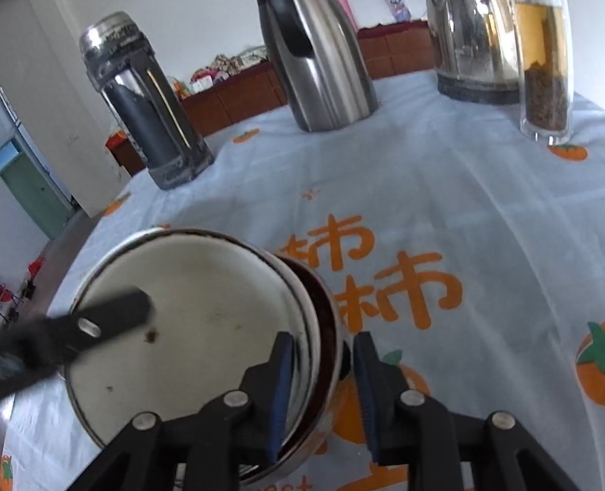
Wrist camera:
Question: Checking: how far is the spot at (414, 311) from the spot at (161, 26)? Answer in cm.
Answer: 285.0 cm

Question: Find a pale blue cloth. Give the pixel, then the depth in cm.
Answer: (527, 224), 17.7 cm

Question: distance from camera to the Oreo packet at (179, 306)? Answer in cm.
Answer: I don't see an Oreo packet.

